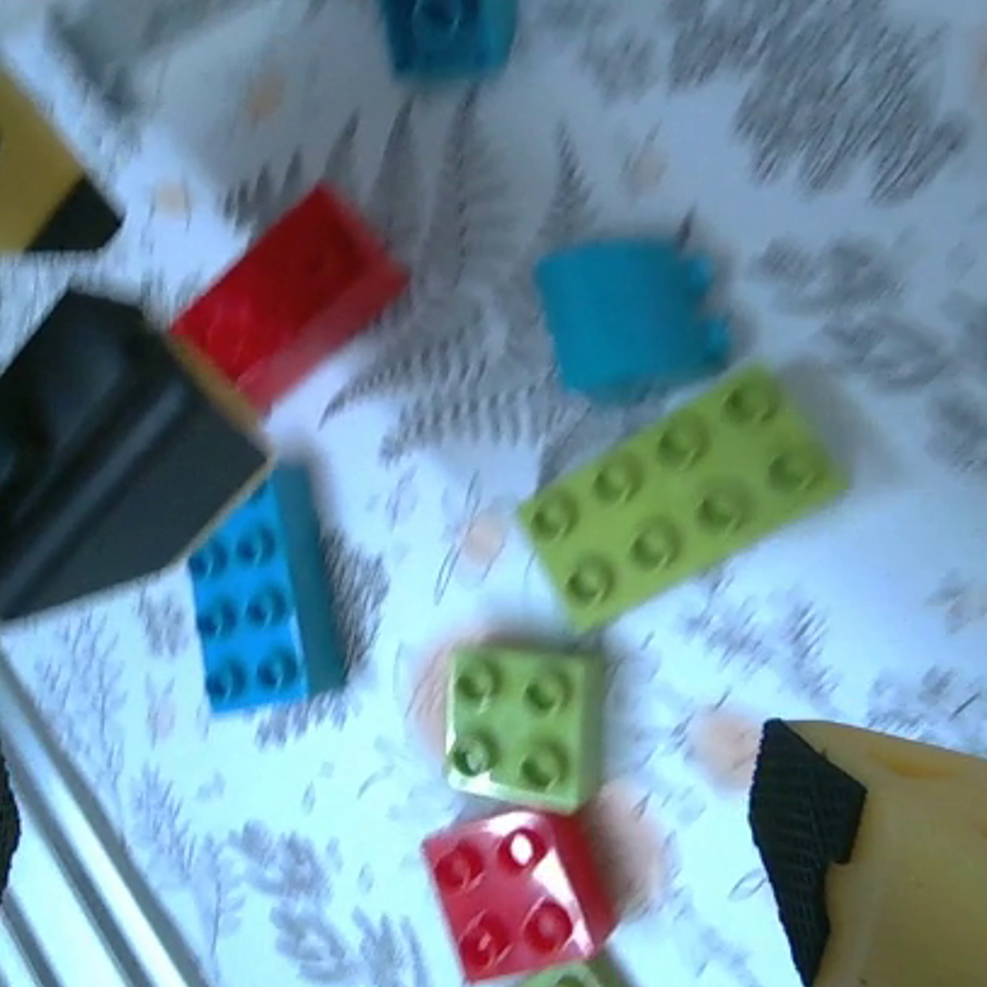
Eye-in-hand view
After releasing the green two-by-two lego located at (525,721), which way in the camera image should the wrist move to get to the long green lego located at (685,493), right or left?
right
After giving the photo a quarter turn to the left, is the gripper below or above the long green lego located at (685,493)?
below
